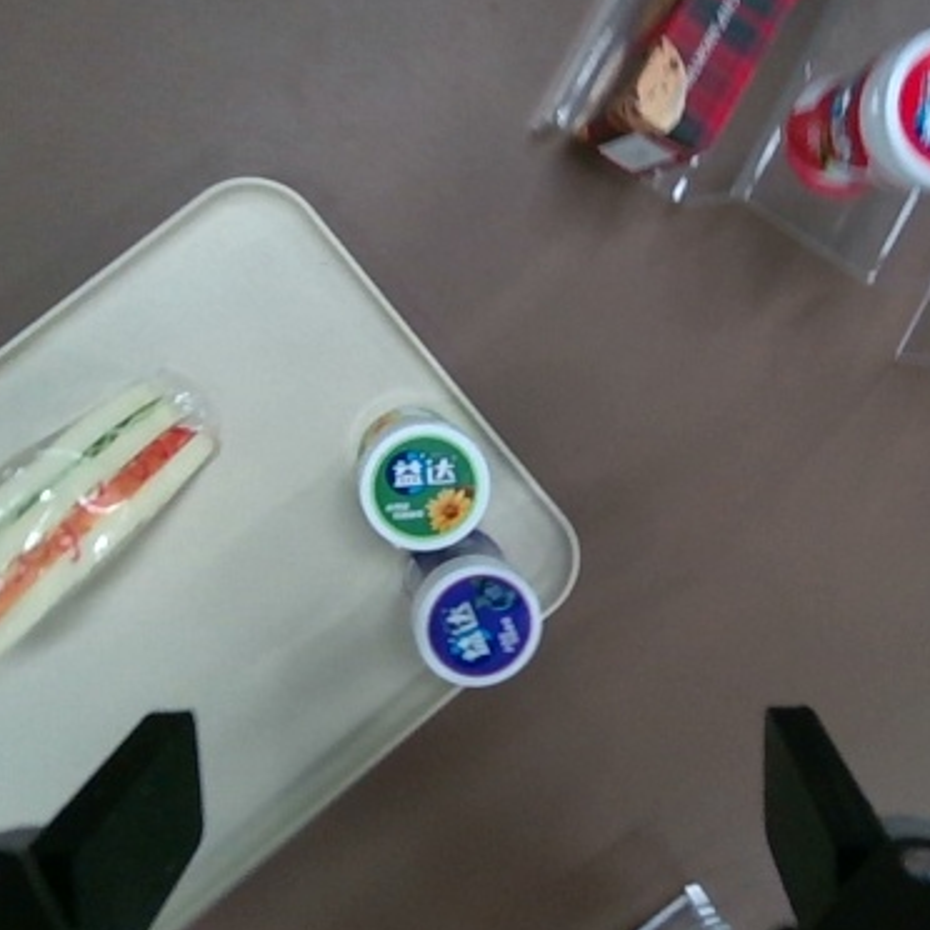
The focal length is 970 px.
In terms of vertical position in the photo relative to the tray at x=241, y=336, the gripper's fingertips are further down.
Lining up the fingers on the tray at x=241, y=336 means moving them 140 millimetres to the left and 38 millimetres up.
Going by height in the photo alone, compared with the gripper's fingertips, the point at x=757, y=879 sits lower.
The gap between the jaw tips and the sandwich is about 313 millimetres.
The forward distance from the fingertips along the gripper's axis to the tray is 312 millimetres.
